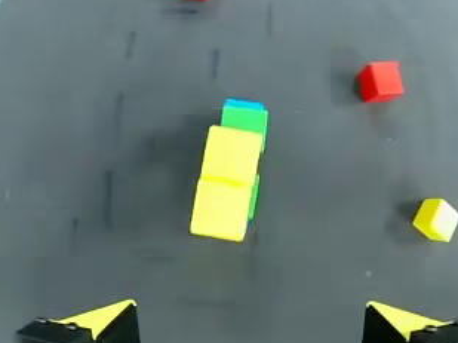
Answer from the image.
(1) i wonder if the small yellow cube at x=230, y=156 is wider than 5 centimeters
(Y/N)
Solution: N
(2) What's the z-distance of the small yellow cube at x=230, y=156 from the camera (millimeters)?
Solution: 176 millimeters
